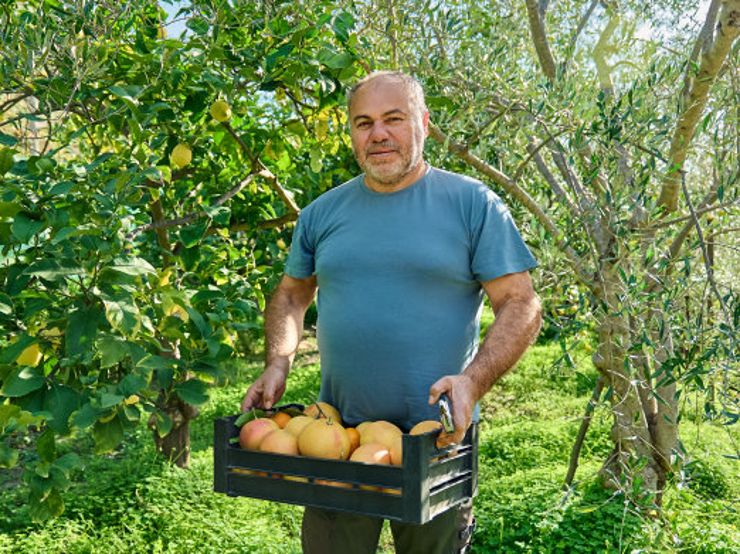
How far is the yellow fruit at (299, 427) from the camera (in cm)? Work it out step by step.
Endpoints: (291, 434), (309, 416)
Real span ≈ 6.4 cm
Span in pixels = √((309 − 291)² + (434 − 416)²) = 25 px
Focal length ≈ 740 px
Distance = focal length × real span ÷ span in pixels = 740 × 6.4 ÷ 25 = 189.4 cm
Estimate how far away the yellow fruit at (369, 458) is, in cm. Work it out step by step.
Endpoints: (371, 443), (371, 490)
Real span ≈ 10.9 cm
Span in pixels = 490 − 443 = 47 px
Distance = focal length × real span ÷ span in pixels = 740 × 10.9 ÷ 47 = 171.6 cm
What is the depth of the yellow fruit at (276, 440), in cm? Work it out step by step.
Endpoints: (259, 446), (298, 451)
Real span ≈ 9.5 cm
Span in pixels = √((298 − 259)² + (451 − 446)²) = 39 px
Distance = focal length × real span ÷ span in pixels = 740 × 9.5 ÷ 39 = 180.3 cm
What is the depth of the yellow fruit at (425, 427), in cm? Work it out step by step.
Endpoints: (408, 432), (442, 425)
Real span ≈ 8.2 cm
Span in pixels = √((442 − 408)² + (432 − 425)²) = 35 px
Distance = focal length × real span ÷ span in pixels = 740 × 8.2 ÷ 35 = 173.4 cm
